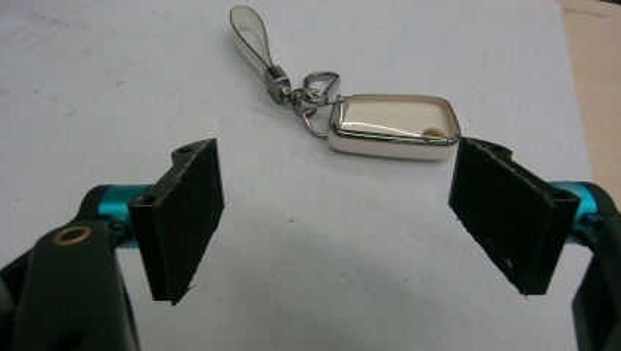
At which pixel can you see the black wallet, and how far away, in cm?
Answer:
I'd need a view that shows the black wallet, and this one doesn't.
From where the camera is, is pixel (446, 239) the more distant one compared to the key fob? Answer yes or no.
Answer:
No
